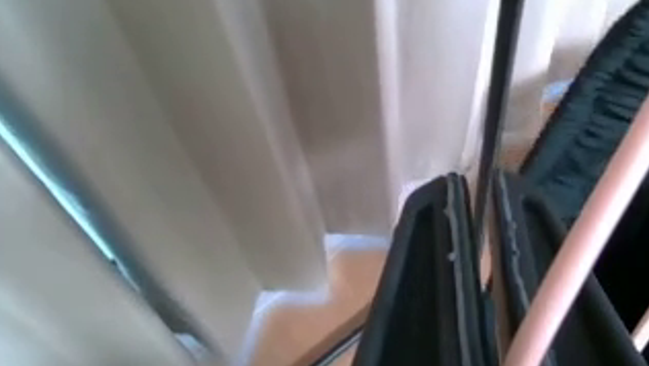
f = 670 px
What is the distance between the camera and pixel [292, 282]? In centimeters, please. 122.7
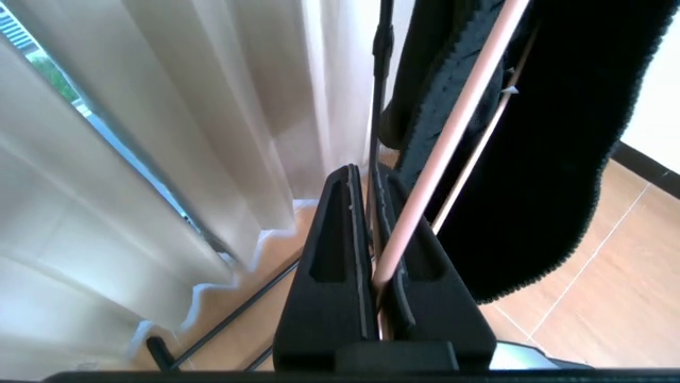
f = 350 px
What is the distance between the camera and pixel [286, 186]? In centimeters, please. 116.7
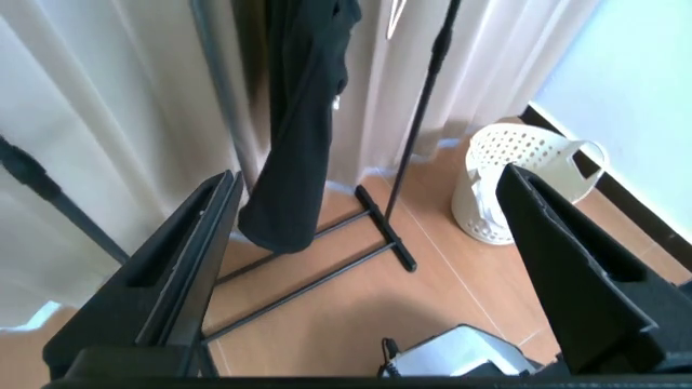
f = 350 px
What is the distance between the camera and pixel [35, 139]? In centimeters, please. 63.9
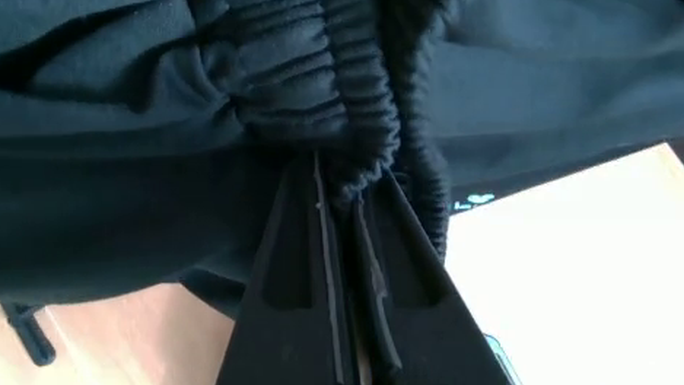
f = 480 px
What is the distance between the camera and pixel [188, 309]? In centimeters, please. 110.9
